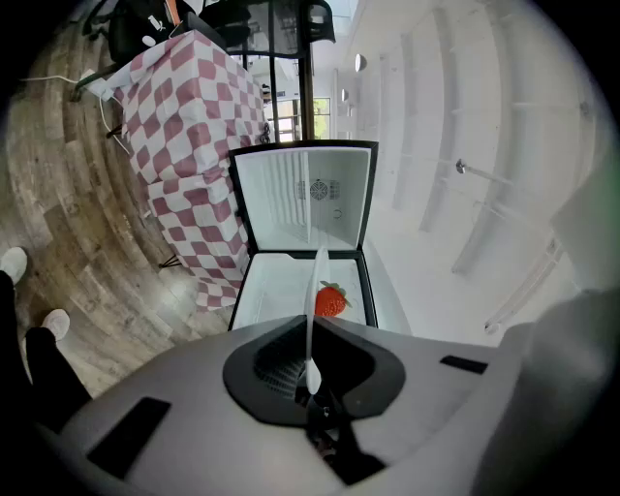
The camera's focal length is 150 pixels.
From the lens, the point at 364,297 is about 434 mm away.
The scene depth at the point at 298,234 is 668 mm.
The picture puts the point at 205,174 at a depth of 334 mm.
Of the two, the point at 322,229 and the point at 368,171, the farther is the point at 322,229.
The picture puts the point at 188,178 at a depth of 326 mm.
In this image, the depth of the point at 203,170 is roughly 325 mm.
